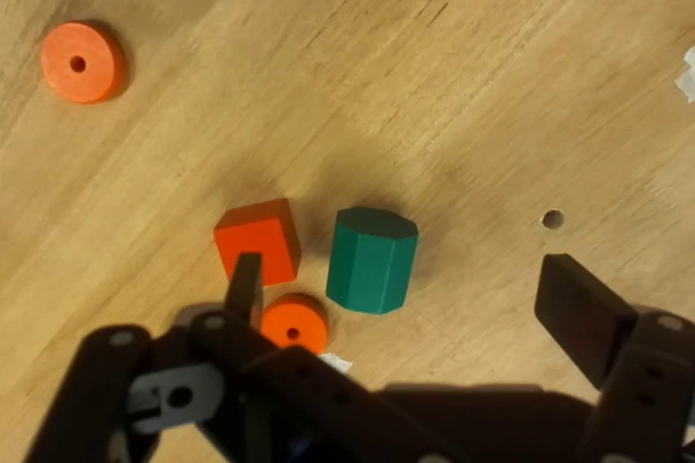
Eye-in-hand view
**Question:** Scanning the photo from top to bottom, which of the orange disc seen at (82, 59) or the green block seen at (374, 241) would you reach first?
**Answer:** the orange disc

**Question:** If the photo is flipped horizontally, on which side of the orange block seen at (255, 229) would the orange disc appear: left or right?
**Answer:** right

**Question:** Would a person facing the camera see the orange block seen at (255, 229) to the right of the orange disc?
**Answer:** no

